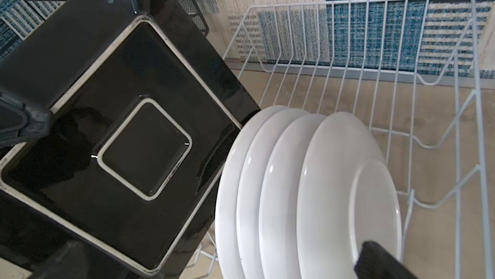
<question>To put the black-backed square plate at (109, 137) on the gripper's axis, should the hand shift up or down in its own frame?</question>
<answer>Down.</answer>
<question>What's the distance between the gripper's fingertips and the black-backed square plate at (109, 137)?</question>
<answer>~0.150 m.</answer>
